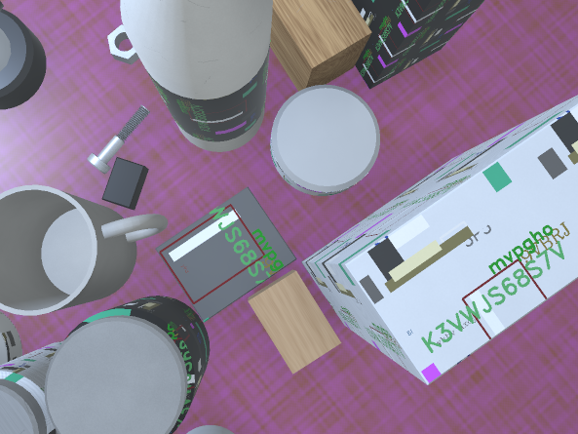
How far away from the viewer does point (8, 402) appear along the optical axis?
0.29 m

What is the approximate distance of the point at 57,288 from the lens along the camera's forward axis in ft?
1.41

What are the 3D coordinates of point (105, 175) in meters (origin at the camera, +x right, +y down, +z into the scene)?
(-0.151, -0.035, 0.444)

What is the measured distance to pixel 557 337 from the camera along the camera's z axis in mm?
459

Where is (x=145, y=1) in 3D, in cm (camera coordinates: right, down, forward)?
(-6.3, -9.4, 23.5)

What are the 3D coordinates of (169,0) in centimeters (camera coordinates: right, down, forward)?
(-5.0, -9.1, 22.7)

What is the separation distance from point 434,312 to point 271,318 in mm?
186

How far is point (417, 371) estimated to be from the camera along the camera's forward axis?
237mm

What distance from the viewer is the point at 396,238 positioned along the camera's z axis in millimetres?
239

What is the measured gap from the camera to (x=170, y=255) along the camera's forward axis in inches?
16.35

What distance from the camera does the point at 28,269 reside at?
401 mm

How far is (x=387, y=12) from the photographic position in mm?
359

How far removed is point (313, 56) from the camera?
1.276ft
